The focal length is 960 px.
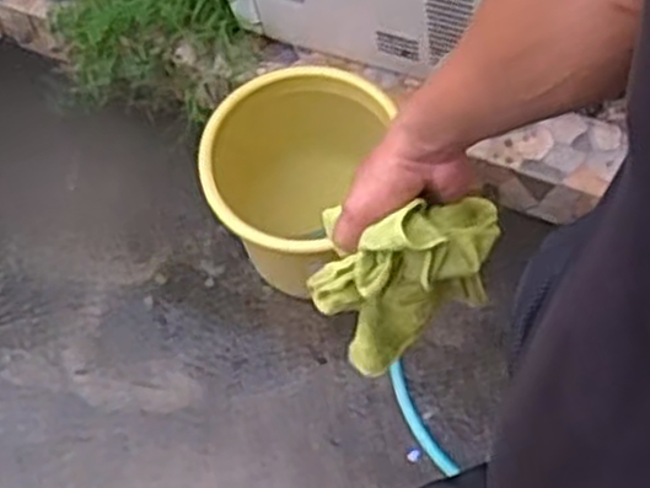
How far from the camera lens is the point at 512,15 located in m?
0.547

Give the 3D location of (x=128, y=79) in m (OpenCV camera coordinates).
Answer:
(-0.359, -0.301, 1.792)

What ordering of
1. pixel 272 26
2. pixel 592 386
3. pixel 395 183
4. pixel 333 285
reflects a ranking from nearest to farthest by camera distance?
pixel 592 386, pixel 395 183, pixel 333 285, pixel 272 26

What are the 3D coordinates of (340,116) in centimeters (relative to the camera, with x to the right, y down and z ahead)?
(2.7, -20.8, 156.7)

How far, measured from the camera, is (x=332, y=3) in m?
1.573

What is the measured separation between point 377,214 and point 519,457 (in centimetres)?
33.4

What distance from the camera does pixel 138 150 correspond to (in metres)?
1.813

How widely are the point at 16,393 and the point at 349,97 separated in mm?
734

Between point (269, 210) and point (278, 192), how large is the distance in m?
0.033

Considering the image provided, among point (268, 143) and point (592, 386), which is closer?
point (592, 386)

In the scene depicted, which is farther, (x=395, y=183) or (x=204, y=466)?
(x=204, y=466)

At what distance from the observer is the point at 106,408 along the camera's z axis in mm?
1587

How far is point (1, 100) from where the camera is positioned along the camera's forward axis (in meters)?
1.887

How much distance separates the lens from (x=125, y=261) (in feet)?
5.673

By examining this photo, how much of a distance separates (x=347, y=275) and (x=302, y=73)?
836mm

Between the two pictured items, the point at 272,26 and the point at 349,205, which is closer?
the point at 349,205

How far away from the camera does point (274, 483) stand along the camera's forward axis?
4.971ft

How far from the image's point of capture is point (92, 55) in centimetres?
174.1

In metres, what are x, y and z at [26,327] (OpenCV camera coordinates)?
(-0.507, 0.143, 1.668)

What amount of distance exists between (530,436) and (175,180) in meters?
1.441

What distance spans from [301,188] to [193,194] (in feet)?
0.949

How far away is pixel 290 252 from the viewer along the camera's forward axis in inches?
55.15

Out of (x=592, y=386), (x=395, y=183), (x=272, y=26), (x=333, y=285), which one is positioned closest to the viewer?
(x=592, y=386)
